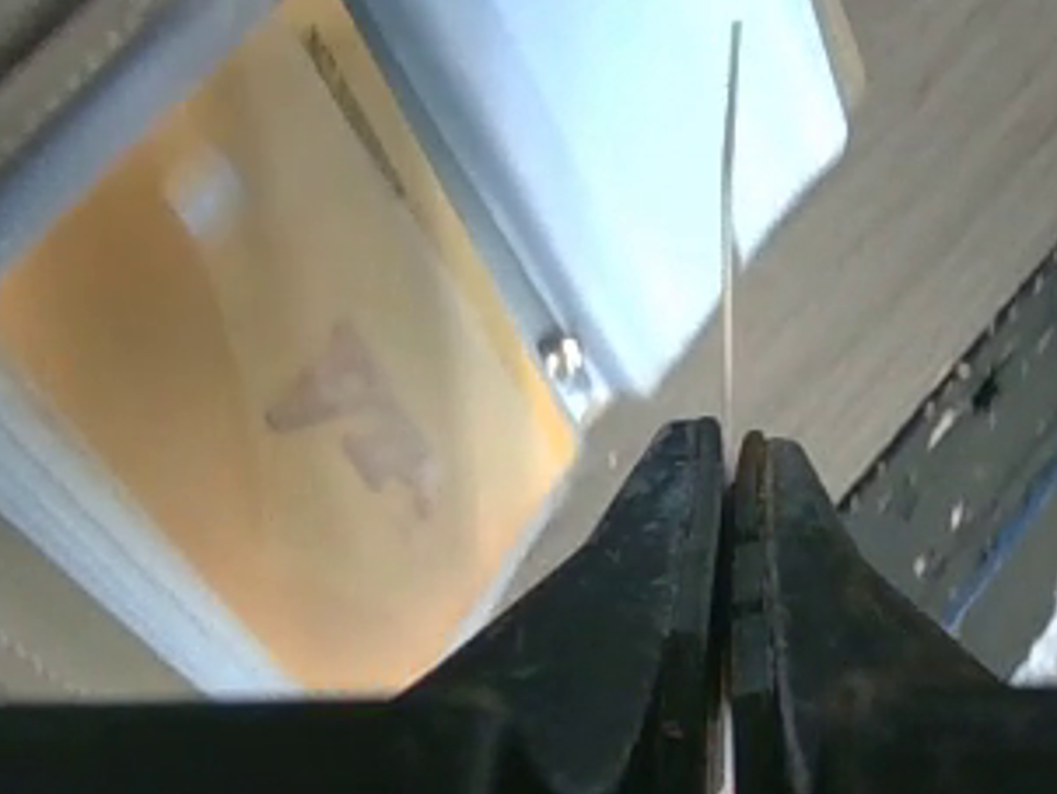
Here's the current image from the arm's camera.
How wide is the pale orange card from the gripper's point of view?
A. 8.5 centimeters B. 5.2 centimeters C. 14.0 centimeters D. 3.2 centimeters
B
